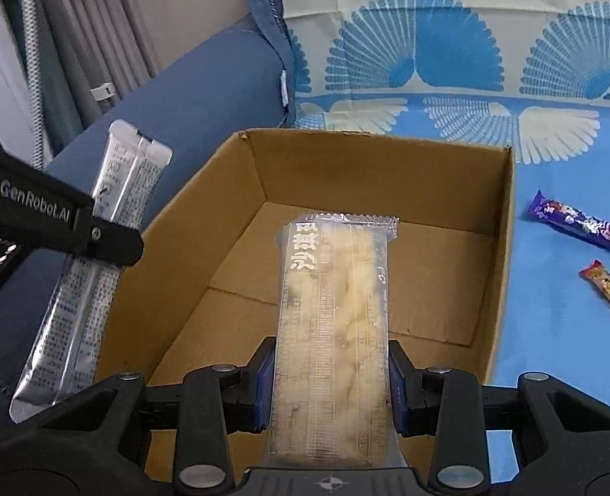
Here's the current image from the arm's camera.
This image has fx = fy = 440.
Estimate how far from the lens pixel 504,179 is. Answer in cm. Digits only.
35.2
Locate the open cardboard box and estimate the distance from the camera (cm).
503,252, 26.9 centimeters
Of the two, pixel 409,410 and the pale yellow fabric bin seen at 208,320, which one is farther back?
no pale yellow fabric bin in view
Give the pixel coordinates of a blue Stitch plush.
blue Stitch plush not visible
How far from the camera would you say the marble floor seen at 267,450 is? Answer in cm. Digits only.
no marble floor visible
